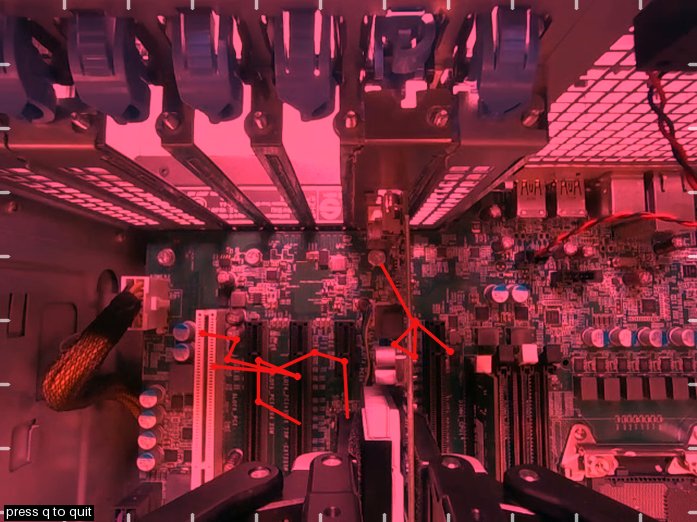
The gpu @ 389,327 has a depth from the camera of 5.8 inches.
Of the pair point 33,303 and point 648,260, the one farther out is point 648,260.
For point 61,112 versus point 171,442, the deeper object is point 171,442.
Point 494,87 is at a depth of 3.4 inches.
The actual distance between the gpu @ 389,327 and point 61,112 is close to 4.3 inches.
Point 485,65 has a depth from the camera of 3.3 inches.
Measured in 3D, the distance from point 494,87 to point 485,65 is 0.2 inches.
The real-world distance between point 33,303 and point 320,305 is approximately 4.4 inches.
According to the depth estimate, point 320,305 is 8.0 inches from the camera.
